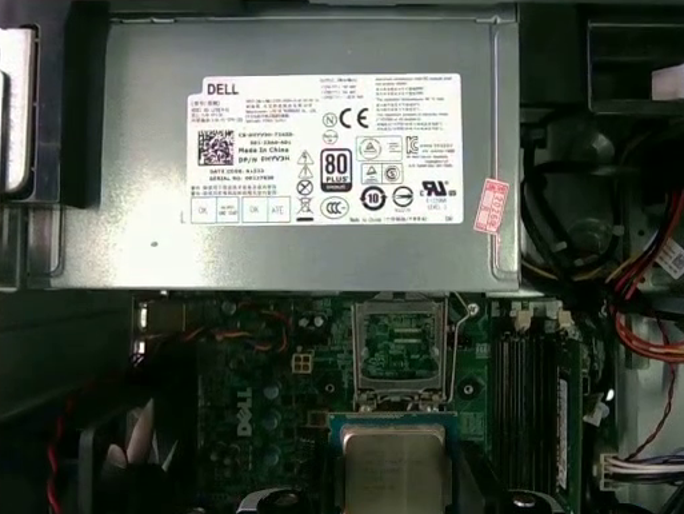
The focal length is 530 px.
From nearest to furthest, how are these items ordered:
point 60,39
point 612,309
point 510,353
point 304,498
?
point 304,498 < point 60,39 < point 612,309 < point 510,353

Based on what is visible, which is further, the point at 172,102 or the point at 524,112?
the point at 524,112

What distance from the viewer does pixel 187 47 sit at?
151 mm

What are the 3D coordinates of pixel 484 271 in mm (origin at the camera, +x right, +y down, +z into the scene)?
(40, 4, 146)

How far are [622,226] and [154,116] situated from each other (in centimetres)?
22.9

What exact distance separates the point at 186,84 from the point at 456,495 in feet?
0.451

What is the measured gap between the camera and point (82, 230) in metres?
0.151

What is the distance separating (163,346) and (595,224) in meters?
0.241

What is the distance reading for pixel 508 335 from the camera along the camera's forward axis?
27.8cm

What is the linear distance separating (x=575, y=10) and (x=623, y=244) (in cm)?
17.8

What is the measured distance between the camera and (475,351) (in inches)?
11.21

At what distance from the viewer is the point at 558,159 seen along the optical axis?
0.295 metres

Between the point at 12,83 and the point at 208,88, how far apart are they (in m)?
0.049

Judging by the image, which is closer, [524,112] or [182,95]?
[182,95]

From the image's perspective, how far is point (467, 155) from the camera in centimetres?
14.6

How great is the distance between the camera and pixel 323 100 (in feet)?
0.488

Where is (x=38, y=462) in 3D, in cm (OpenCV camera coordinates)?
(-8.6, 5.8, 15.1)

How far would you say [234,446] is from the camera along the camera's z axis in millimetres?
290

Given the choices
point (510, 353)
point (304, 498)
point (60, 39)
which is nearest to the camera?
point (304, 498)

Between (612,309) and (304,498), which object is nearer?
(304,498)

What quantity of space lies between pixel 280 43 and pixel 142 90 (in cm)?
4.2

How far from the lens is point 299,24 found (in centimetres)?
14.9

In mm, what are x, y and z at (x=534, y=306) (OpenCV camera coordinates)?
(105, 27, 284)
